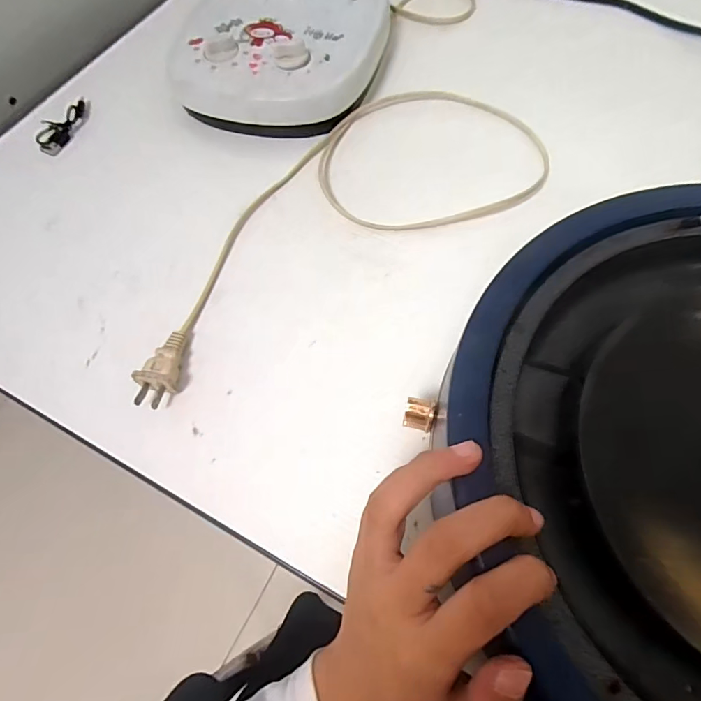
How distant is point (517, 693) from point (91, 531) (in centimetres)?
172.2

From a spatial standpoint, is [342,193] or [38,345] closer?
[38,345]

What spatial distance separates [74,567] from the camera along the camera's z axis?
4.933 feet

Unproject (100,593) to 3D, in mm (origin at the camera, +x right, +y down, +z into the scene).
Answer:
(-871, 847, 1598)

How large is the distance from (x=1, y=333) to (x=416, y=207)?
1.096 ft

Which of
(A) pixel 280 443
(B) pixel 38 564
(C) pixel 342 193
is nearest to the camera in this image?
(A) pixel 280 443

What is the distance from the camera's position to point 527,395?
0.785 ft

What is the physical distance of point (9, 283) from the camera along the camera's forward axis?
14.15 inches

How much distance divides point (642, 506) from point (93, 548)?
1788mm

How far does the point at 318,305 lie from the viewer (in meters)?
0.336

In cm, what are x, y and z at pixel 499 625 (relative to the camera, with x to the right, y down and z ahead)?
(5.1, 9.4, 15.7)

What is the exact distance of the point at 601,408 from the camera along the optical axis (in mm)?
217

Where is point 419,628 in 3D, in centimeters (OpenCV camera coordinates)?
(2.6, 10.5, 17.5)

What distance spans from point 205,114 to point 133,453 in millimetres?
293

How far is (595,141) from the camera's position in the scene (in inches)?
16.62

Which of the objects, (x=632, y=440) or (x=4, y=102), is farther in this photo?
(x=4, y=102)

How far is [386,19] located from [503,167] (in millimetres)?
192

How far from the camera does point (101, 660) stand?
62.89 inches

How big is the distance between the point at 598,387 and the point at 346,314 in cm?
17.1

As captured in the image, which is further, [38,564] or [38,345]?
[38,564]

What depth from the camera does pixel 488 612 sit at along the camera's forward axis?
15.8cm

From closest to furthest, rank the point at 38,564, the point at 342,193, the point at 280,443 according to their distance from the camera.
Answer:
the point at 280,443
the point at 342,193
the point at 38,564

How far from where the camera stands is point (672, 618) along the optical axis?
0.183 m
